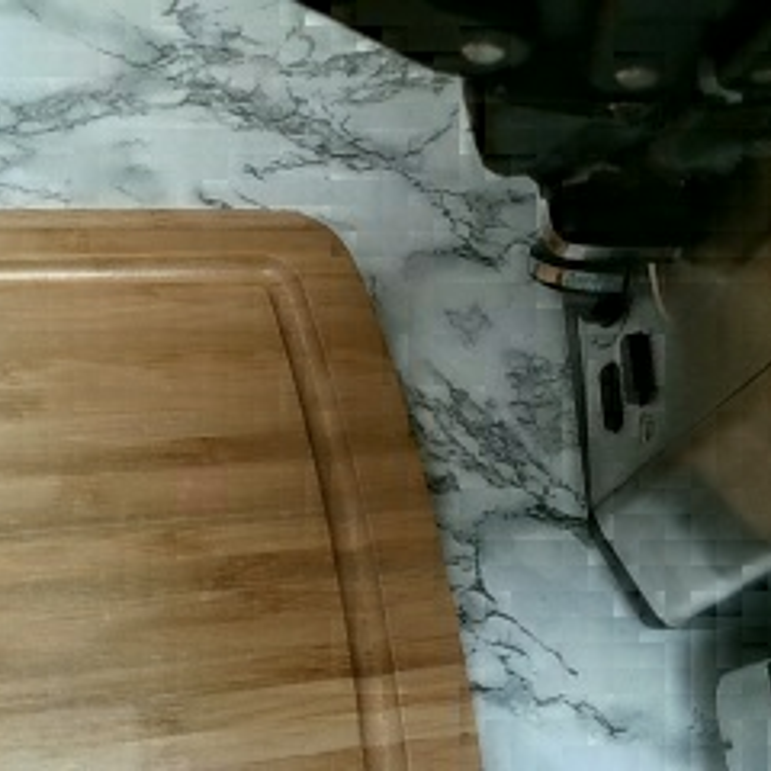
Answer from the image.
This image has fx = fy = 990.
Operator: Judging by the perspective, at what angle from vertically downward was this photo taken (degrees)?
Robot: 25 deg
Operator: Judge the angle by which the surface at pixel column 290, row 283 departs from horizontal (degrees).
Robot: 7 deg
